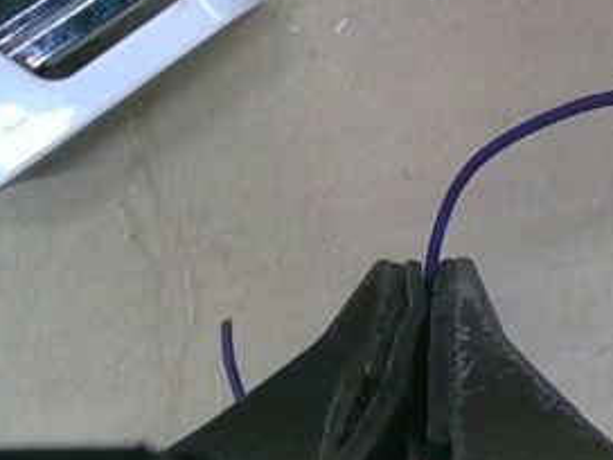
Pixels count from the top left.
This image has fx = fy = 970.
The camera's distance to pixel x=19, y=102 comes out to 16.6 cm.
Pixel x=161, y=276 lies at roughly 19.9 cm from the camera.
Pixel x=300, y=195 has a depth from the camera of 19.9 cm.
From pixel x=300, y=195 to pixel x=589, y=271 it is 6.4 cm.
Pixel x=589, y=271 has a depth from the camera of 20.6 cm.
A straight line from pixel x=19, y=102 to pixel x=210, y=84 would be 4.0 cm long.
From where the picture was taken, pixel x=235, y=334 is about 20.2 cm away.
The segment joining pixel x=294, y=12 and pixel x=161, y=276 has a length of 5.8 cm.
